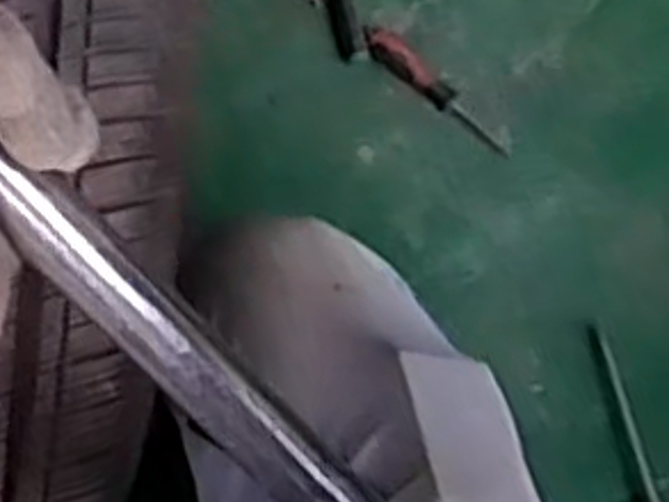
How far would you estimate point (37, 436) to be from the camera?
1.667 feet

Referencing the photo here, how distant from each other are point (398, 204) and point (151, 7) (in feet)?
2.152

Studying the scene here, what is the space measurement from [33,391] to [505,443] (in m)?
0.307

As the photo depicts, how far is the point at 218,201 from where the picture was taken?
1.127m

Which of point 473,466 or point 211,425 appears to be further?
point 473,466

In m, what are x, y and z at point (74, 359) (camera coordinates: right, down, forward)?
(-0.096, 0.041, 0.485)

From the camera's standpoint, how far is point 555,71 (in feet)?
3.779

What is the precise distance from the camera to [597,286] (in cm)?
108.5

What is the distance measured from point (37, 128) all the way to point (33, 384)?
5.79 inches

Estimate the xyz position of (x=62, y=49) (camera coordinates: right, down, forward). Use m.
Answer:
(-0.091, -0.068, 0.436)

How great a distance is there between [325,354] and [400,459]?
76 mm

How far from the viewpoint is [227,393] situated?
43.2cm

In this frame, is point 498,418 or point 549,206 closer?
point 498,418

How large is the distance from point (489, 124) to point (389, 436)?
0.494 m

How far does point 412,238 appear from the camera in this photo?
1088 mm

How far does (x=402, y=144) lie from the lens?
1103 millimetres

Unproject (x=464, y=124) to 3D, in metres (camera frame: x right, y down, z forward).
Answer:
(0.104, -0.105, 1.120)

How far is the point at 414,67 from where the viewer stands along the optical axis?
1110 mm

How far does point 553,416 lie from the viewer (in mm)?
1049

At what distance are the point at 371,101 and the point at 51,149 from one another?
2.468 ft

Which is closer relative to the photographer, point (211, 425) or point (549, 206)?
point (211, 425)

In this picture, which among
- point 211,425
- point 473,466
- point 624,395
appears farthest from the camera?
point 624,395

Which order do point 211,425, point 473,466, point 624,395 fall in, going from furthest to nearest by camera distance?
point 624,395 → point 473,466 → point 211,425
